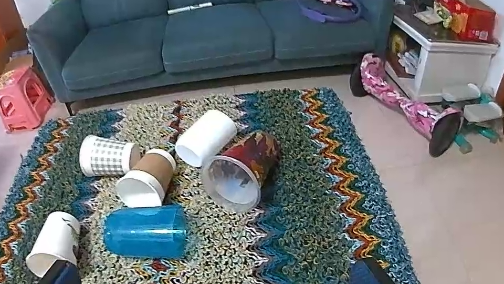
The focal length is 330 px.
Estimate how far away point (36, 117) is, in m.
1.80
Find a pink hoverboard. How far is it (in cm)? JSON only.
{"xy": [406, 107], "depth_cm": 134.2}
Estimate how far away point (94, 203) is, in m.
0.49
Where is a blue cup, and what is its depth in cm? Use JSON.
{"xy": [145, 232], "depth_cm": 38.8}
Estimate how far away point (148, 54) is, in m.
1.54
